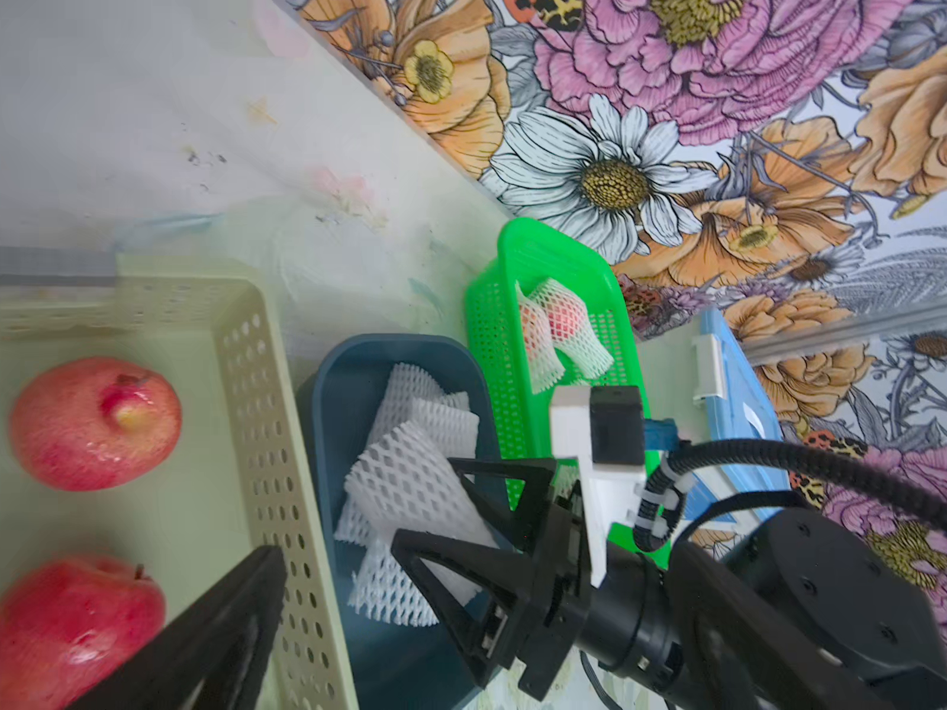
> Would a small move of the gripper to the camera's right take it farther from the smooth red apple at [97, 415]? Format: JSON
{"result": "yes"}
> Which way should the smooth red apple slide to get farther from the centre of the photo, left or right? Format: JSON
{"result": "left"}
